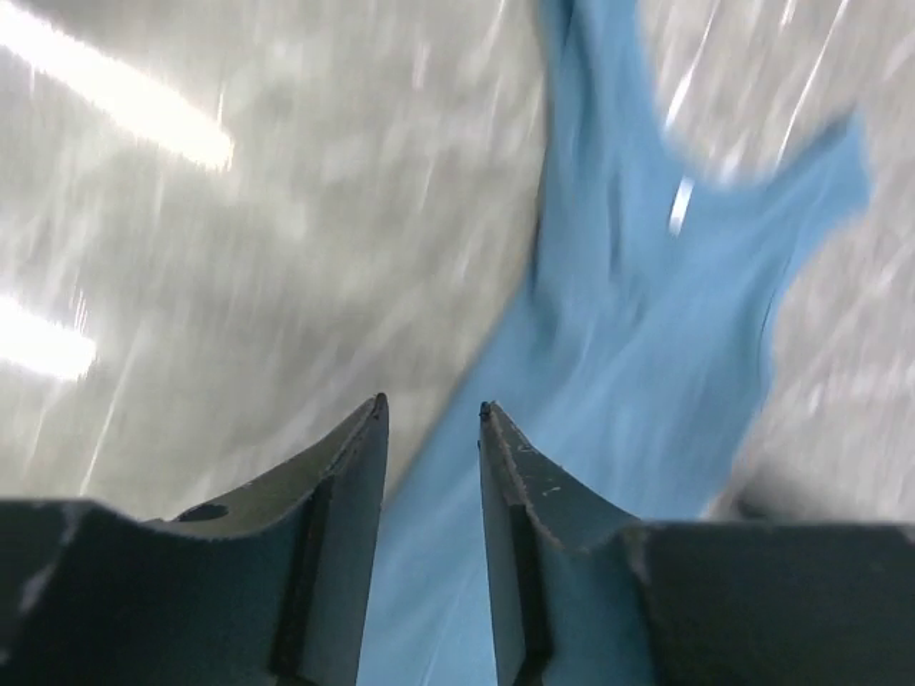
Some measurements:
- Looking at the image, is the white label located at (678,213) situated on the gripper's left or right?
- right
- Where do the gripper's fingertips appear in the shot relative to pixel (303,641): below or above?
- above
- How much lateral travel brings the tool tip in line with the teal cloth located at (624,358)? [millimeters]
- right 111 millimeters
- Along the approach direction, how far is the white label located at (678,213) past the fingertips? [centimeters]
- 20.5 centimeters
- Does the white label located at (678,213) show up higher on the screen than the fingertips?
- yes
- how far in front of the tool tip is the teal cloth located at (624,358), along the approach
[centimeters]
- 14.1 centimeters
